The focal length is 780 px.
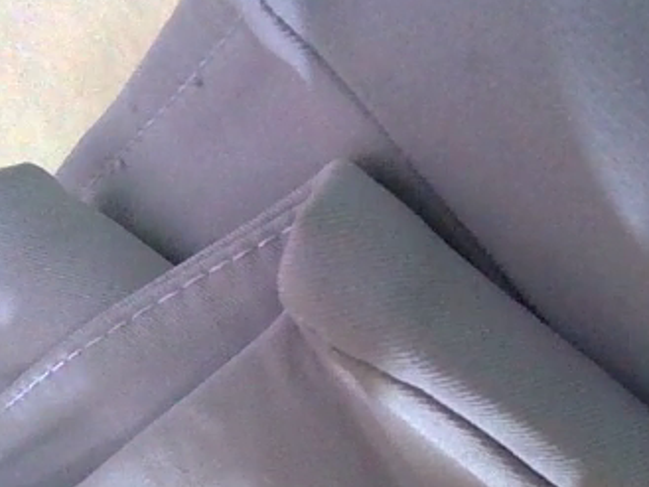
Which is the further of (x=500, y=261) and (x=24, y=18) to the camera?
(x=24, y=18)

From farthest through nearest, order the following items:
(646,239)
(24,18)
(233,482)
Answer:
(24,18) → (233,482) → (646,239)

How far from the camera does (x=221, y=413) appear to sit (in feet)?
0.31

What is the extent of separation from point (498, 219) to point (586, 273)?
0.01 meters

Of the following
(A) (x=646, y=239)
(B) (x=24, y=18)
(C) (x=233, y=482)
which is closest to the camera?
(A) (x=646, y=239)

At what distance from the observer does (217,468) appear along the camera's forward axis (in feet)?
0.32

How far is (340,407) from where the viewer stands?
0.09 metres

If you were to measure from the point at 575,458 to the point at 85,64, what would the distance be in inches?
4.17

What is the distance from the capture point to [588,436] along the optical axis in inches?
2.66

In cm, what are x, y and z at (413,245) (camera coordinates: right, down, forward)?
(0.9, 0.0, 7.7)

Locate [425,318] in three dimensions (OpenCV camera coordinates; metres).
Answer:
(0.010, 0.007, 0.073)

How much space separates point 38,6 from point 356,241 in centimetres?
9.4

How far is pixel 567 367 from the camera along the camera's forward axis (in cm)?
7.1

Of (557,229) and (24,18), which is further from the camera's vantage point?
(24,18)

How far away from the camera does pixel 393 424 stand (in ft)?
0.25

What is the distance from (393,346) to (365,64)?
3.0 centimetres

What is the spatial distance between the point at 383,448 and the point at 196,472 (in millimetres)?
29

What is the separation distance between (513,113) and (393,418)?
1.27 inches

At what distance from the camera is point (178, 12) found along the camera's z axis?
11.0 centimetres

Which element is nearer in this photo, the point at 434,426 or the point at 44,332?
the point at 434,426

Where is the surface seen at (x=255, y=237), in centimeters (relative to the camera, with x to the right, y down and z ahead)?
(-0.8, 0.0, 9.1)

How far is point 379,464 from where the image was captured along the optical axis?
0.285 feet

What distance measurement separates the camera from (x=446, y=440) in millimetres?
73
